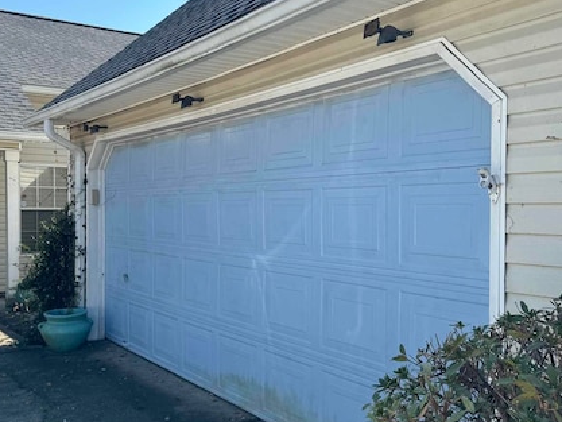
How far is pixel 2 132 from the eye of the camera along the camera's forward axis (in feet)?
30.7

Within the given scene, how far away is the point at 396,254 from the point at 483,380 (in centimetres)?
184

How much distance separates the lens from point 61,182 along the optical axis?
36.3 feet

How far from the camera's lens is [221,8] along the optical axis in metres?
4.95

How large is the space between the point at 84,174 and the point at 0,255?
3.77m

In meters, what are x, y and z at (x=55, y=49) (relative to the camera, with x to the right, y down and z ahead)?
(-4.81, -3.46, 12.72)

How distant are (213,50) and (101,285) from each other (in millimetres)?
4389

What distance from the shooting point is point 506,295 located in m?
3.16

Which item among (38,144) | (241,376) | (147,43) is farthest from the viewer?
(38,144)

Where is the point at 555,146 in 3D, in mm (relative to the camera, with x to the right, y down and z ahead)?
(1269, -299, 2939)

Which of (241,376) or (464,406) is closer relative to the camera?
(464,406)

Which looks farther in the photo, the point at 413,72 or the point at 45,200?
the point at 45,200

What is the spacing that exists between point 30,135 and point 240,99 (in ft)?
19.3

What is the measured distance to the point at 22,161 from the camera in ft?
34.5

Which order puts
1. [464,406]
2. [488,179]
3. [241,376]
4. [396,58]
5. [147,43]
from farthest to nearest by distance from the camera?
[147,43], [241,376], [396,58], [488,179], [464,406]

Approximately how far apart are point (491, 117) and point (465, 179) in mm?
378

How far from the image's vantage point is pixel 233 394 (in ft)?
17.6

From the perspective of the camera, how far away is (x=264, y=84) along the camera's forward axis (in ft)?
15.9

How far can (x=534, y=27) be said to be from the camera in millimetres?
3043

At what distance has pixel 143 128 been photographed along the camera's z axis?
6643mm

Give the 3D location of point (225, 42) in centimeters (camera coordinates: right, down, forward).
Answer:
(-40, -119, 432)

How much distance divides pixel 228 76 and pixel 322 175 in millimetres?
1432

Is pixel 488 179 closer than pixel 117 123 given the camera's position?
Yes
